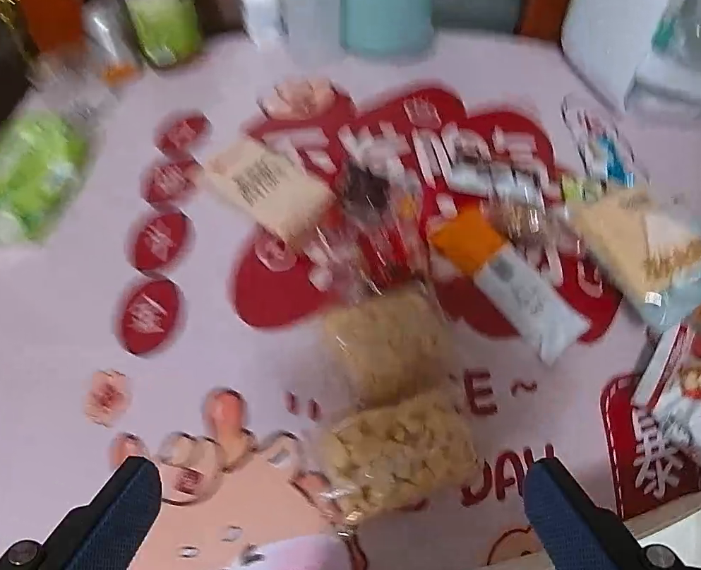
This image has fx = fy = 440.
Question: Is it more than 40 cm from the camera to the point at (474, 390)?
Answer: no

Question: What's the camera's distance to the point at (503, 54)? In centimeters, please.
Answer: The point at (503, 54) is at a depth of 48.1 cm.

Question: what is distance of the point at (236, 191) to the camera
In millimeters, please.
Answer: Along the camera's viewing axis, the point at (236, 191) is 339 mm out.

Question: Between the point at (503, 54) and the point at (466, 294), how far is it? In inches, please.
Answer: The point at (466, 294) and the point at (503, 54) are 14.6 in apart.

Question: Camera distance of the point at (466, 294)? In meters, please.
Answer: Along the camera's viewing axis, the point at (466, 294) is 0.307 m out.

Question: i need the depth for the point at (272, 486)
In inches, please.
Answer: In this image, the depth of the point at (272, 486) is roughly 9.5 in.

